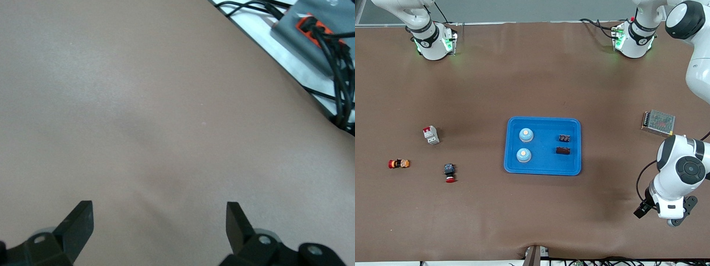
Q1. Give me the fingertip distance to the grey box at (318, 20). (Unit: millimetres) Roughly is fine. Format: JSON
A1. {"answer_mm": 256}

